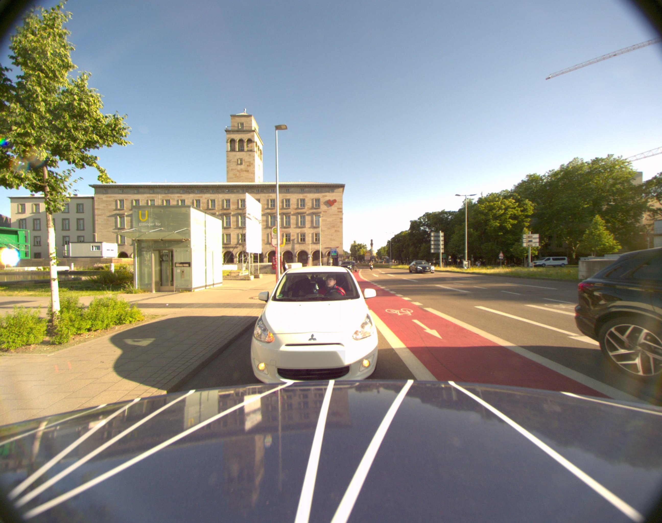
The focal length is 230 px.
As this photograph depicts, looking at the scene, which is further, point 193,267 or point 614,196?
point 614,196

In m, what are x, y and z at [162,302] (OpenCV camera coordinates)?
(-6.69, 1.52, 9.17)

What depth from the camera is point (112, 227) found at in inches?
2167

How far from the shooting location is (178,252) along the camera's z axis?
446 inches

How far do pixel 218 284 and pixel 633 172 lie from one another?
83.5 metres

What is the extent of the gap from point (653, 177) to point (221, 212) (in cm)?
9828

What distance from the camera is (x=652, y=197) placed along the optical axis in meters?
56.6

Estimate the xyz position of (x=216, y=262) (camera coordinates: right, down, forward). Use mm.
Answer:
(-6950, -68, 13978)

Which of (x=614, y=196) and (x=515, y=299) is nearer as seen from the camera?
(x=515, y=299)

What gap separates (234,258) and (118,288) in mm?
54010

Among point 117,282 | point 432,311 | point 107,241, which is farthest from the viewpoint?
point 107,241

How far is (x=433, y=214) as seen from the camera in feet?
246

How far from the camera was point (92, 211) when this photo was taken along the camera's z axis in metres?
58.3

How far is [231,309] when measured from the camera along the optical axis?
307 inches

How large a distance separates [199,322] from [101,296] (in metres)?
8.48

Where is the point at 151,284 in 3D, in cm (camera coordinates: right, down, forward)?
(-879, 100, 1131)

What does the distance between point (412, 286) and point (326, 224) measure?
143 feet

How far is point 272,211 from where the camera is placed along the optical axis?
55555 millimetres

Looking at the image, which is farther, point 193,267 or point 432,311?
point 193,267

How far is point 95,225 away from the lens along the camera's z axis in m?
58.8

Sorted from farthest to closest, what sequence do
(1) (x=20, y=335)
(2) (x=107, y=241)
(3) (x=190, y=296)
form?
(2) (x=107, y=241) > (3) (x=190, y=296) > (1) (x=20, y=335)

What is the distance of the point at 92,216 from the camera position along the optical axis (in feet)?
191

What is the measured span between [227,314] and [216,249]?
26.5ft
